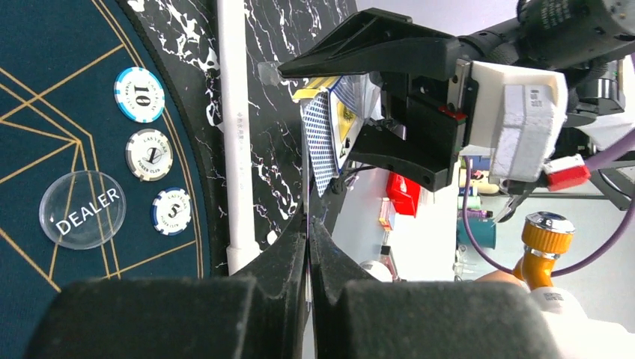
Tell me how far into the scene the surface at <444, 238> sits, measured from the camera. Use centimeters.
Answer: roughly 244.1 cm
Tell me how far into the scene the dark blue mat at <45, 90> sits, measured from the camera. Use centimeters.
Answer: roughly 18.6 cm
Tell me how far into the scene the surface at <236, 41> sits, measured from the camera. Use centimeters.
Answer: roughly 30.6 cm
